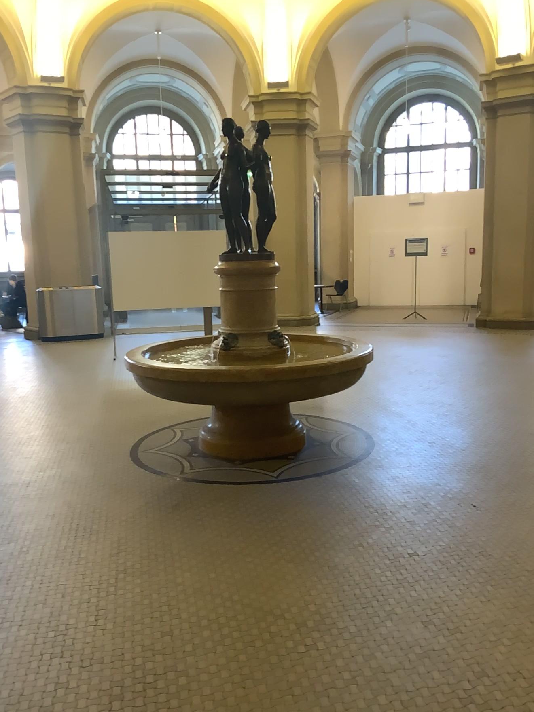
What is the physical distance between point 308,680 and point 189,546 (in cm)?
123

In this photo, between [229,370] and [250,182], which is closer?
[229,370]

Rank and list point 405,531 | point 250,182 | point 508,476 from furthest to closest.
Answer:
point 250,182, point 508,476, point 405,531

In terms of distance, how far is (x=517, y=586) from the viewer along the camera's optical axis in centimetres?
293

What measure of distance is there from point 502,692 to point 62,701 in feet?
5.04

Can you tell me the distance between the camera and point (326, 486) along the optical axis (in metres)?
4.25

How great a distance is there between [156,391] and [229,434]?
2.29 feet

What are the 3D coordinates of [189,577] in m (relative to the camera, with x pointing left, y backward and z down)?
(0.37, -3.10, 1.06)

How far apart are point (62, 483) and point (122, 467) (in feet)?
1.52

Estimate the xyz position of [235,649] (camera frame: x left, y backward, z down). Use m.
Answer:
(0.12, -2.52, 1.15)

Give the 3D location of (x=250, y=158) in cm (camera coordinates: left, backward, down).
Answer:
(13, -486, -149)

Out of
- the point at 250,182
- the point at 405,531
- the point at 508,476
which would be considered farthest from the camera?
the point at 250,182

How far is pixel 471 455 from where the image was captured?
15.4ft

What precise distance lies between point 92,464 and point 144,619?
2156 mm

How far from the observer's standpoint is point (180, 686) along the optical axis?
2324 millimetres

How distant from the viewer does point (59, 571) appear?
3.18 metres

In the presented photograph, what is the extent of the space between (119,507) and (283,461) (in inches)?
51.4

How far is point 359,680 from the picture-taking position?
2325mm

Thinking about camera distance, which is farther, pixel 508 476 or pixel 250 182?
pixel 250 182

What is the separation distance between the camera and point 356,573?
309 centimetres

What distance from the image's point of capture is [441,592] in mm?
2900

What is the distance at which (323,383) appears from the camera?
4504 mm
